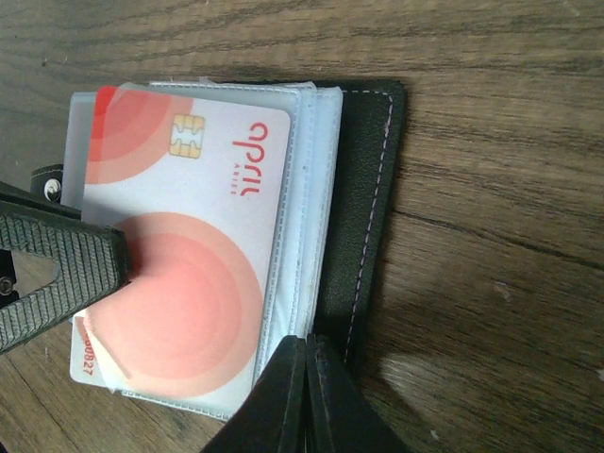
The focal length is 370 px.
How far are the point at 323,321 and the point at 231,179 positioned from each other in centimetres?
4.5

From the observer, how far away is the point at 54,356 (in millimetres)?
181

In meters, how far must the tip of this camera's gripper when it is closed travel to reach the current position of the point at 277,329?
0.01

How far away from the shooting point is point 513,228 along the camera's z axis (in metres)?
0.08

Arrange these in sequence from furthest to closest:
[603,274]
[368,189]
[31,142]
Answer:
[31,142], [368,189], [603,274]

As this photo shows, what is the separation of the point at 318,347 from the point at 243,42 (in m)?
0.10

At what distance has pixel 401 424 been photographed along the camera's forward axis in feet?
0.29

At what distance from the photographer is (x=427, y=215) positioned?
8.8 centimetres

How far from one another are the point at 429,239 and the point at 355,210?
0.02 meters

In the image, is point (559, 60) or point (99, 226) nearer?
point (559, 60)

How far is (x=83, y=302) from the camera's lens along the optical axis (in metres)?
0.09

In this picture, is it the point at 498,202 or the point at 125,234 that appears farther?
the point at 125,234

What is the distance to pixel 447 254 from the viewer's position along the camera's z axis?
0.09m

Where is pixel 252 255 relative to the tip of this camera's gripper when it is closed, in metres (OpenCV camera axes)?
(-0.014, -0.027, 0.003)

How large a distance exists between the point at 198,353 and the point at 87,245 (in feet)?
0.14

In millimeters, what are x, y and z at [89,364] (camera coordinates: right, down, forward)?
(-64, 42, 110)

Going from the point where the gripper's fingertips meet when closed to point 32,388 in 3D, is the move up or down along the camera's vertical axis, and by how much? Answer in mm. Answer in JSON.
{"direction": "down", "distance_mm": 50}

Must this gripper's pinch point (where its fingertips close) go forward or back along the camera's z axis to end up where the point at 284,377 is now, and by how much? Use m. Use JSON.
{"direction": "back", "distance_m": 0.024}

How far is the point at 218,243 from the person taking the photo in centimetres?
10.0

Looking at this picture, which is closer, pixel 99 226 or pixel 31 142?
pixel 99 226

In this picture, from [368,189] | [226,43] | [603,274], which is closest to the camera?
[603,274]

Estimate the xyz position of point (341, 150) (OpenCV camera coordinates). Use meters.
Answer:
(0.011, -0.020, 0.098)

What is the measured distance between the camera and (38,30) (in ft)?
0.72

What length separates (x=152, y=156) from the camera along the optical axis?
0.10 metres

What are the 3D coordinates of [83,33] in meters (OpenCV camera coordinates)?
(-0.112, -0.100, 0.189)

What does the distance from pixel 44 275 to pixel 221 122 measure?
0.16 metres

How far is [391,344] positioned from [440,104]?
0.06m
